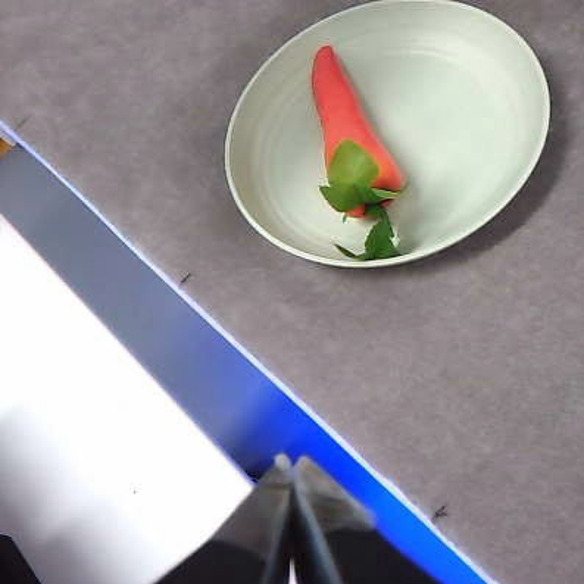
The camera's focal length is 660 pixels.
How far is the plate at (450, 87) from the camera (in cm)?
40.9
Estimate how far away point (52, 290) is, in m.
0.459
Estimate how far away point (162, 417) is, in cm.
39.9
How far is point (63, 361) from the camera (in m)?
0.433
